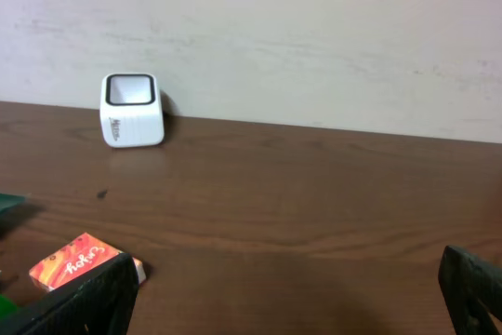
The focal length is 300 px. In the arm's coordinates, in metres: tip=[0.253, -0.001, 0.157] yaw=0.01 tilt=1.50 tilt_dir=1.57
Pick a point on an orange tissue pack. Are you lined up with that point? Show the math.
Orange tissue pack: pixel (86, 252)
Spot straight below the gripper: below the picture
Gap right in the picture ~ -0.161 m
Gap up in the picture ~ 0.126 m
Picture right, in the arm's axes = (cos(yaw), sin(yaw)) = (cos(0.01), sin(0.01)) = (1.000, 0.010)
Picture up, in the arm's axes = (-sin(yaw), cos(yaw)) = (-0.010, 1.000)
Move = gap right * picture right + gap up * picture up = -0.161 * (1.000, 0.010) + 0.126 * (-0.010, 1.000) = (-0.162, 0.124) m
Target = tip + move = (0.253, -0.001) + (-0.162, 0.124) = (0.091, 0.123) m
Distance to move = sqrt((-0.162)**2 + 0.124**2) = 0.204 m
Lined up (within 0.02 m)? 0.204 >= 0.02, so no
